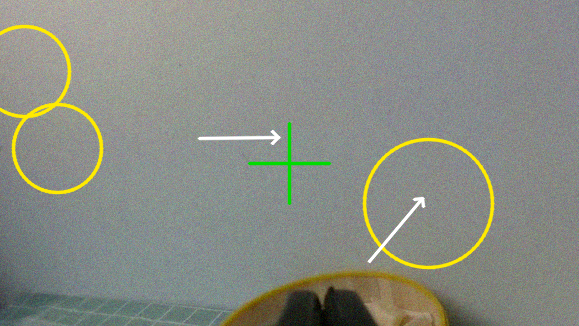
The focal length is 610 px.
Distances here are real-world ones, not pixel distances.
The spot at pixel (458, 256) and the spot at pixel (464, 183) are 9 centimetres apart.
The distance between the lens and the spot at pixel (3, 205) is 104 centimetres.
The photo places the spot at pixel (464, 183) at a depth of 64 centimetres.
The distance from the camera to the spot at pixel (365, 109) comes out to 66 centimetres.
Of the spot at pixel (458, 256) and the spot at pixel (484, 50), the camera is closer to the spot at pixel (484, 50).
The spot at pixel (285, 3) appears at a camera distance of 66 centimetres.
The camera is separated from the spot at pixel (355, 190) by 70 centimetres.
